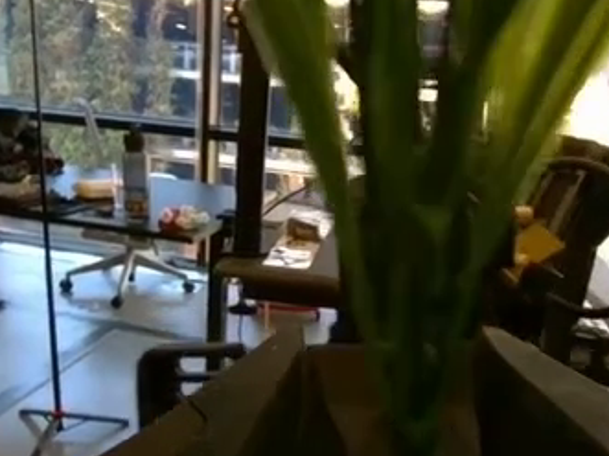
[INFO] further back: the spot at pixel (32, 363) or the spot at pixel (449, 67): spot at pixel (32, 363)
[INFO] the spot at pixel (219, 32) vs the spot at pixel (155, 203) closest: spot at pixel (155, 203)
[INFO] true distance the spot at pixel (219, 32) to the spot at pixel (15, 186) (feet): 5
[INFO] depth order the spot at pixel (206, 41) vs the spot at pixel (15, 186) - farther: spot at pixel (206, 41)
